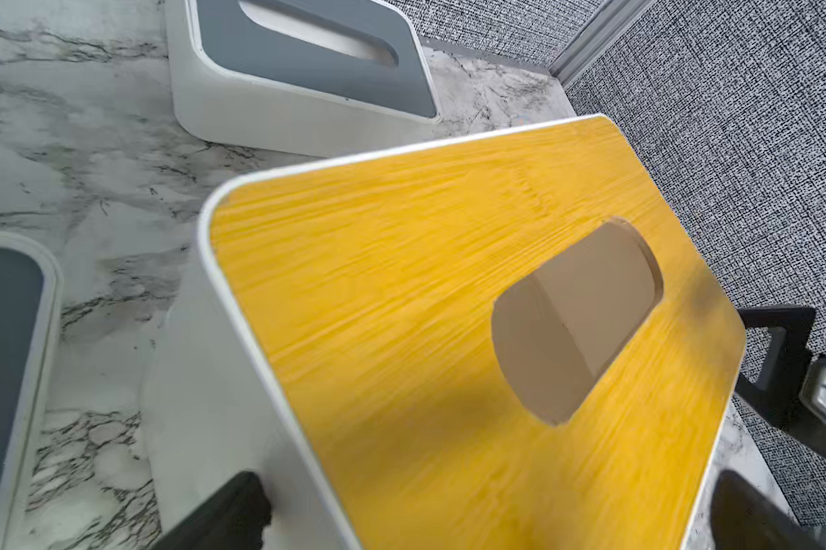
how to center the jaws on the bamboo-lidded box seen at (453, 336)? left or right, up or down, how much
[cm]
Left: 0.6 centimetres, up: 2.0 centimetres
How far forward, along the gripper's axis, is the bamboo-lidded box from the tips of the jaws in cm?
Around 2.3 centimetres
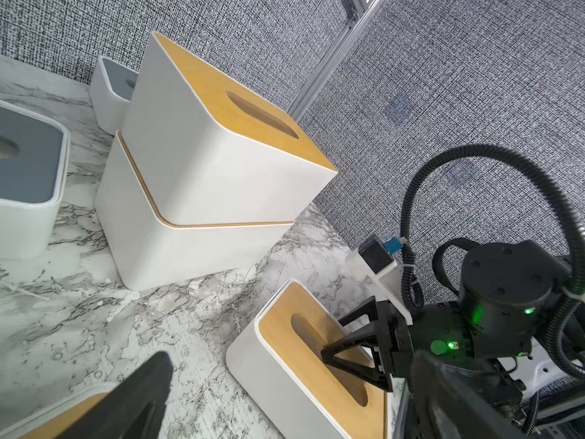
how to center the jaws on the bamboo-lidded white tissue box seen at (231, 165)? left or right, up or down, how much
[cm]
Left: 4.3 centimetres, up: 3.9 centimetres
How far forward, along the gripper's axis, is the bamboo-lidded white tissue box seen at (231, 165) from the tips of the jaws in cm?
Around 12.9 centimetres
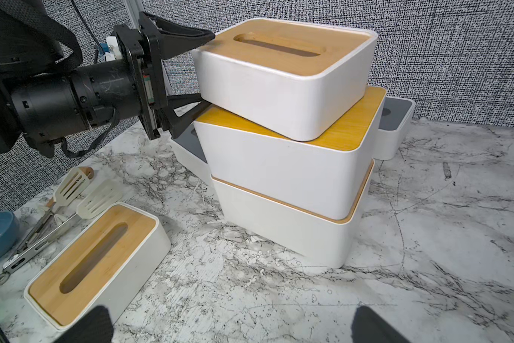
how to center the jaws on the yellow-orange lid seen at (343, 136)? left or right, up or down, how much
[cm]
Right: 10.5 centimetres, up: 1.5 centimetres
How far forward, along the gripper's axis, is the yellow-orange lid seen at (343, 136) from the tips of the jaws in cm?
Around 17.4 centimetres
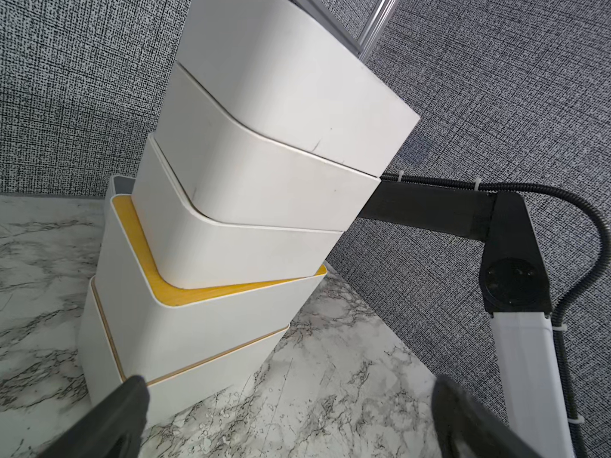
How far forward, along the gripper's axis, is the bamboo-lidded white tissue box seen at (201, 379) from the tips of the jaws in cm?
Around 14.0 centimetres
